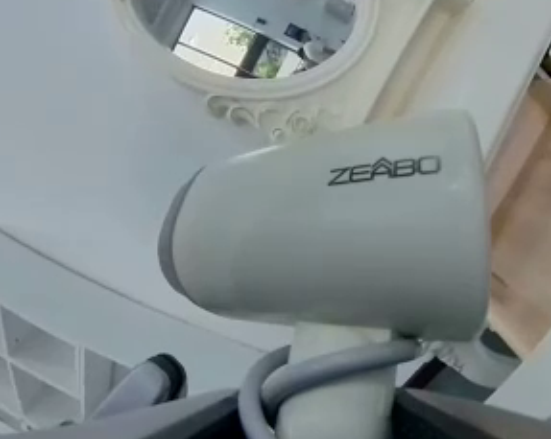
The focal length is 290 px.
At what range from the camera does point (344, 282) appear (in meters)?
0.08

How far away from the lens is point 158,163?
0.79 m

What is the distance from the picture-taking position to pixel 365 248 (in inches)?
3.03

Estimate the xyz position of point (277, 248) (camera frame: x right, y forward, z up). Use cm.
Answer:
(0.0, 9.0, -0.9)

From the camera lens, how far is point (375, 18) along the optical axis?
0.58 metres

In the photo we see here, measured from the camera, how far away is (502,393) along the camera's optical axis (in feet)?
0.54

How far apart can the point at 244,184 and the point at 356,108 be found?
634 millimetres

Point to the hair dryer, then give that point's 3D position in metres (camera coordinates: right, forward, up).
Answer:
(333,246), at (0.016, 0.081, -0.008)

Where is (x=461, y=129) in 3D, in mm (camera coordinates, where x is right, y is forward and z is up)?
(55, 75, 29)

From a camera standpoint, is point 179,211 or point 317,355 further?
point 179,211

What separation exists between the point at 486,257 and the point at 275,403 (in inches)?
3.11

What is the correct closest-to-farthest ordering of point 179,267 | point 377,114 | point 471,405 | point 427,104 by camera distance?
point 471,405, point 179,267, point 427,104, point 377,114

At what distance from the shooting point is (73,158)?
80.4 centimetres

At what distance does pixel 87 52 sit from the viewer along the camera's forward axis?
2.259ft

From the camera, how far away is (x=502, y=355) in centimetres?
39.3

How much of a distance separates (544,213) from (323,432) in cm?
41.7

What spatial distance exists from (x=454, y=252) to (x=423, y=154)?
0.03 m

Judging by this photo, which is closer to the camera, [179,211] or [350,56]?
[179,211]
